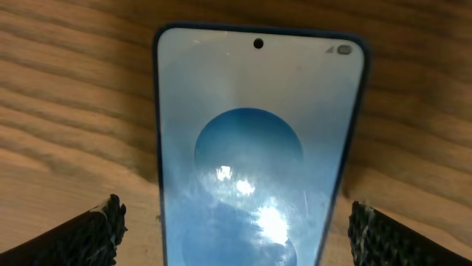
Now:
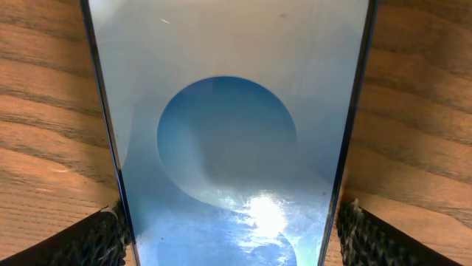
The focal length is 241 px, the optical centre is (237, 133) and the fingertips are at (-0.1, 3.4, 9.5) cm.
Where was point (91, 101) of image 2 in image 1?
[144, 115]
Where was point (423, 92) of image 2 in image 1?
[419, 126]
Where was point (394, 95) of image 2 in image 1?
[395, 127]
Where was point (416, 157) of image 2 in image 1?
[413, 177]
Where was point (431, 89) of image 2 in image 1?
[425, 123]
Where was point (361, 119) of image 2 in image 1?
[366, 143]
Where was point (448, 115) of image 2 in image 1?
[441, 145]
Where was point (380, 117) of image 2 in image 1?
[383, 144]
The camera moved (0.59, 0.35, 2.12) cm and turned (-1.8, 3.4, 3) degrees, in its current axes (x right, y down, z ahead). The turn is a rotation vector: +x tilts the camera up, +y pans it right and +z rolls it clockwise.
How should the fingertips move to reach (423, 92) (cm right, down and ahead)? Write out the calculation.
Match in image 1: (419, 126)
Lens distortion: small
Corrected for the turn = (419, 126) rotated by (1.8, -3.4, -3) degrees = (397, 110)
Disparity in x = 397 - 423 = -26 px
Pixels from centre = 397 - 237 = 160 px
Depth = (focal length * move right - pixels from centre * move ahead) / disparity = (241 * 0.59 - 160 * 2.12) / (-26) = (142.19 - 339.2) / (-26) = -197.01 / (-26) = 7.6 cm
Right of the camera = (x - centre x) * depth / focal length = (423 - 237) * 7.6 / 241 = 5.9 cm
Down from the camera = (y - centre y) * depth / focal length = (92 - 133) * 7.6 / 241 = -1.3 cm
From the fingertips = (right, down, depth) - fingertips = (5.9, -1.3, 7.6) - (-0.1, 3.4, 9.5) = (6.0, -4.7, -1.9) cm
Between the fingers? no
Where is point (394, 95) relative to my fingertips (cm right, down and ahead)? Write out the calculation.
Match in image 1: (395, 127)
Lens distortion: small
Corrected for the turn = (395, 127) rotated by (1.8, -3.4, -3) degrees = (375, 112)
Disparity in x = 375 - 394 = -19 px
Pixels from centre = 375 - 237 = 138 px
Depth = (focal length * move right - pixels from centre * move ahead) / disparity = (241 * 0.59 - 138 * 2.12) / (-19) = (142.19 - 292.56) / (-19) = -150.37 / (-19) = 7.9 cm
Right of the camera = (x - centre x) * depth / focal length = (394 - 237) * 7.9 / 241 = 5.1 cm
Down from the camera = (y - centre y) * depth / focal length = (95 - 133) * 7.9 / 241 = -1.2 cm
From the fingertips = (right, down, depth) - fingertips = (5.1, -1.2, 7.9) - (-0.1, 3.4, 9.5) = (5.2, -4.6, -1.6) cm
Between the fingers? no
